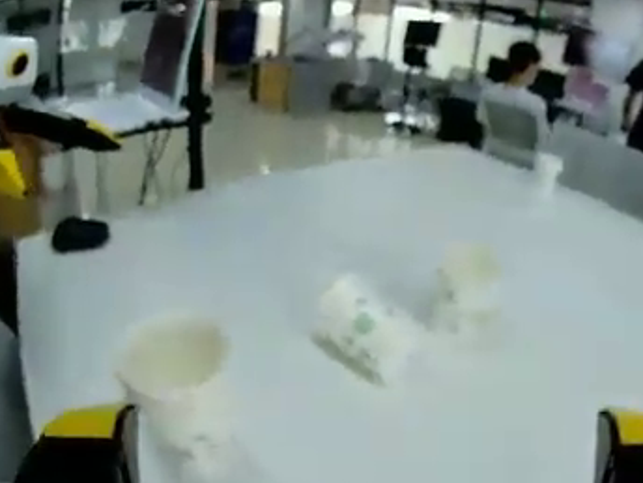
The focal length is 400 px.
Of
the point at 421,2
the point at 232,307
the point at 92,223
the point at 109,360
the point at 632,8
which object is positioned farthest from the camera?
the point at 421,2

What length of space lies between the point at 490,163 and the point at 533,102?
1348 mm

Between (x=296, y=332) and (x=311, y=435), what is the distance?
13.1cm

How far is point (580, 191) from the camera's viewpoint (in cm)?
99.6

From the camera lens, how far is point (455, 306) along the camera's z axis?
15.44 inches

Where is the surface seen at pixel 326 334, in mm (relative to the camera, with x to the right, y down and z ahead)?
(4, 93, 393)

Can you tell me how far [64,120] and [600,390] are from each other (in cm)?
64.5

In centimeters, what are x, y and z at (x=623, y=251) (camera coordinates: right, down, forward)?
(62.2, 2.3, 65.4)

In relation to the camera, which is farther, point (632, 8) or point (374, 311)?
point (632, 8)

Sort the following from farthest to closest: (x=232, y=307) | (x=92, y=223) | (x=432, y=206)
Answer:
(x=432, y=206) > (x=92, y=223) > (x=232, y=307)

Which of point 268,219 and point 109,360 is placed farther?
point 268,219

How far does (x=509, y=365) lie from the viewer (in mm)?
376

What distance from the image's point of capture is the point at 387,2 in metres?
5.80

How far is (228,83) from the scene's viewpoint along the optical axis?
677.9 cm

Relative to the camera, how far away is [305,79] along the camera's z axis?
18.980 ft

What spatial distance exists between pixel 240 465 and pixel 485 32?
697.7 cm

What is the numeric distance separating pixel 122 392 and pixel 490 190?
0.87m

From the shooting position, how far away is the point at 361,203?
0.75m

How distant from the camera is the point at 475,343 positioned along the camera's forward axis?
1.343 ft

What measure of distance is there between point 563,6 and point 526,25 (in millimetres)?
744

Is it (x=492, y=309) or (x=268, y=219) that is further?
(x=268, y=219)

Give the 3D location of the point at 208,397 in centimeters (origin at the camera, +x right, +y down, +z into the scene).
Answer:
(-7.2, 9.7, 23.0)

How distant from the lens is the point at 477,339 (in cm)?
41.5
